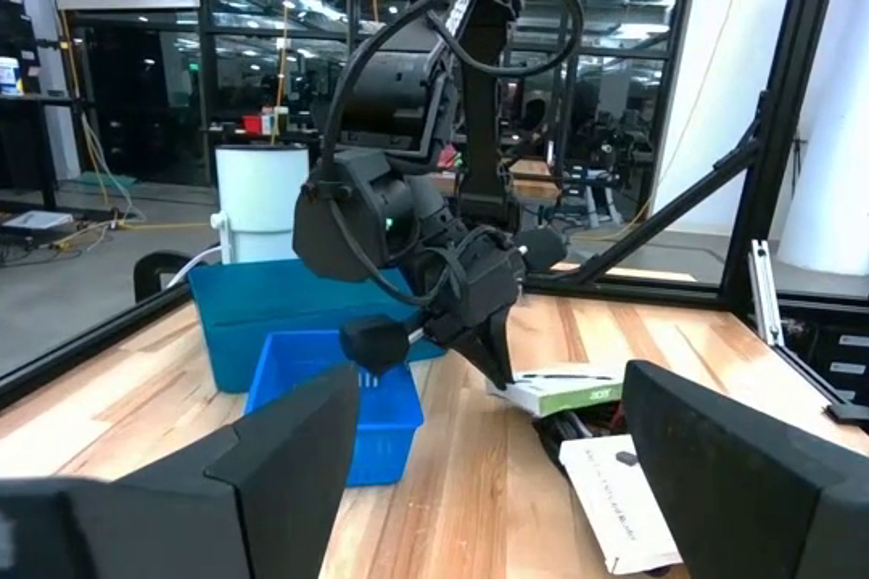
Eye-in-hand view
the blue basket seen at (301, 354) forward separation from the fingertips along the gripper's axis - 0.312 meters.
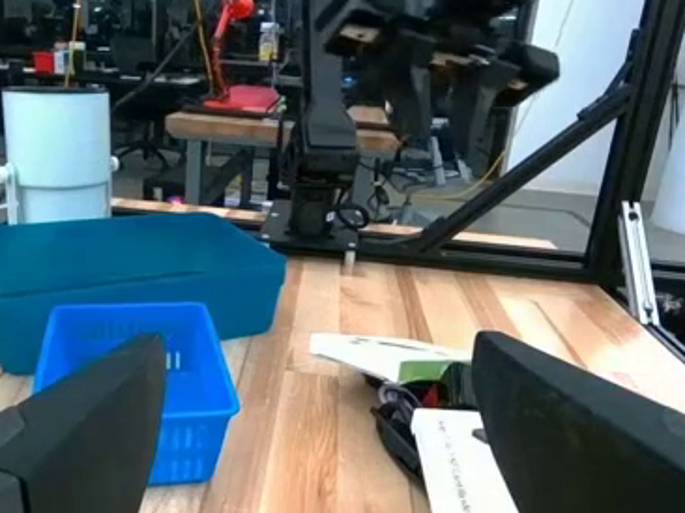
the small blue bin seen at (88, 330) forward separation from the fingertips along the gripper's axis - 0.308 meters.
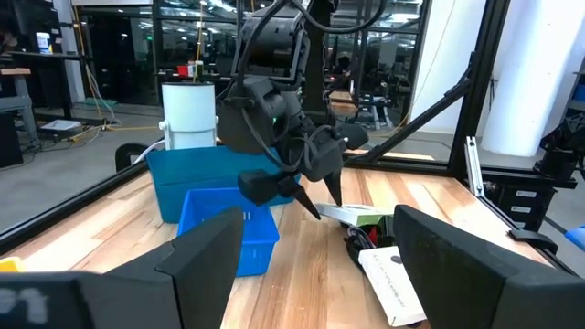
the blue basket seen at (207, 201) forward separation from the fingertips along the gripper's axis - 0.311 meters.
